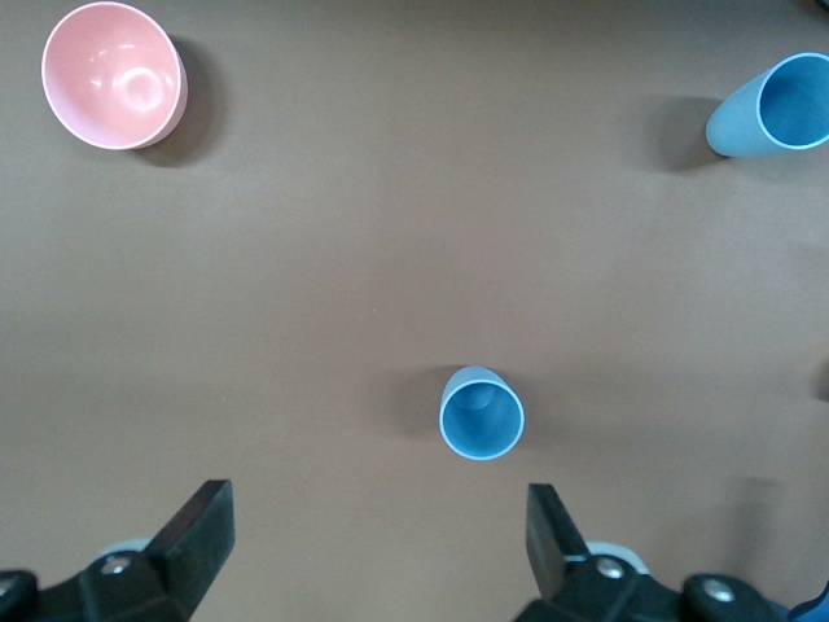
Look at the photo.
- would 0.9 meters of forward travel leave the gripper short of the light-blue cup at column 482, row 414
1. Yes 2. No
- 2.
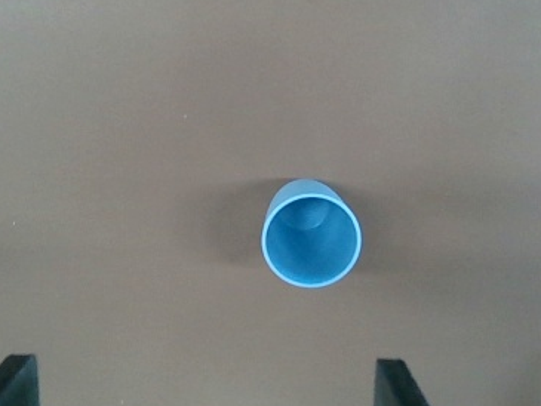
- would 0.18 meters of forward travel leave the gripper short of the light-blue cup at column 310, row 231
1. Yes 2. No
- 1.
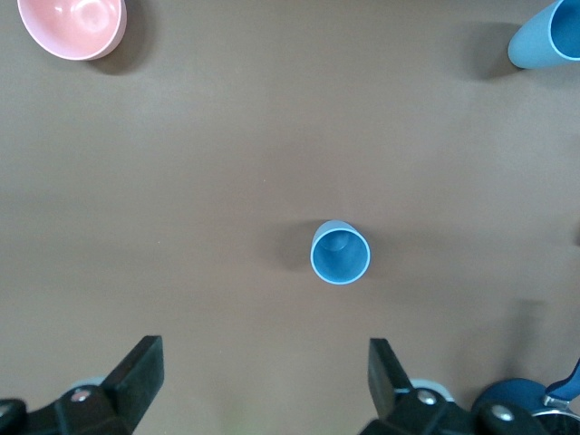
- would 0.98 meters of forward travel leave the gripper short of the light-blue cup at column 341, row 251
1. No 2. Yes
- 1.
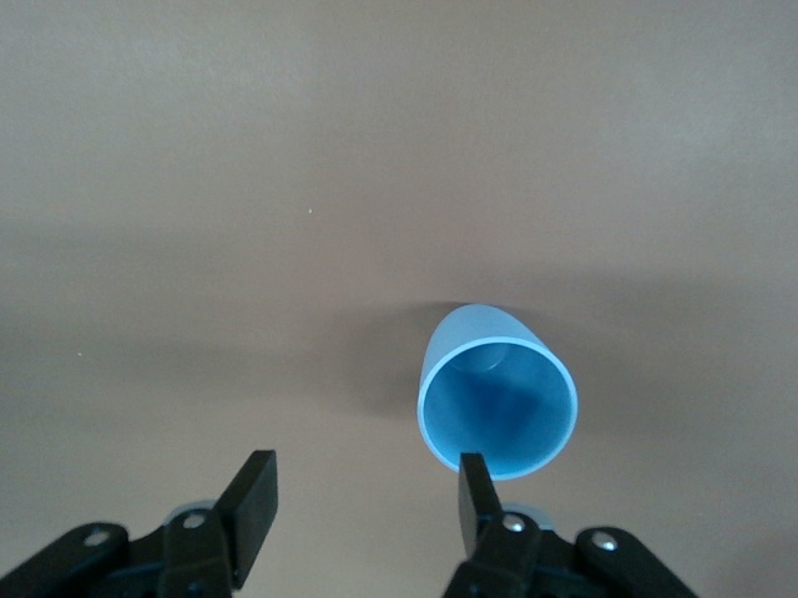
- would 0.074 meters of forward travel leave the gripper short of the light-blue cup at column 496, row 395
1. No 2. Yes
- 2.
